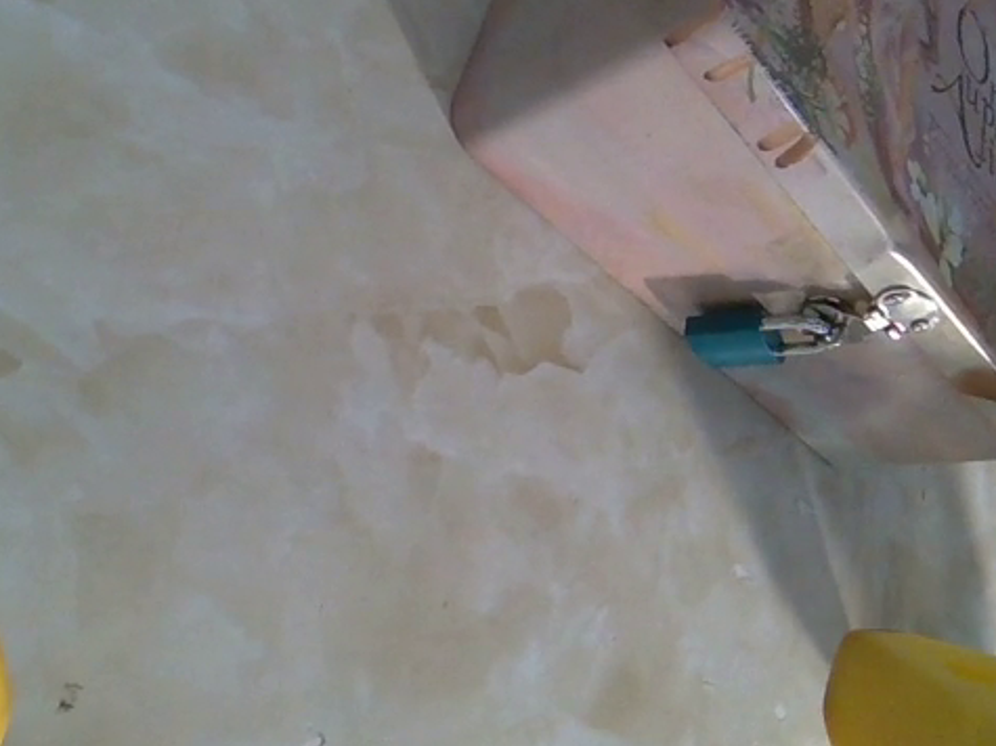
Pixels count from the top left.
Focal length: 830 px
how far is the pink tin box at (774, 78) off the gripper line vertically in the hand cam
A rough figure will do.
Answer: Up 5 centimetres.
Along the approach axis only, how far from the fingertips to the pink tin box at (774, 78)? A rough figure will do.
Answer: ~12 centimetres.
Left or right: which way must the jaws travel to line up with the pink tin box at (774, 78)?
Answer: Right.
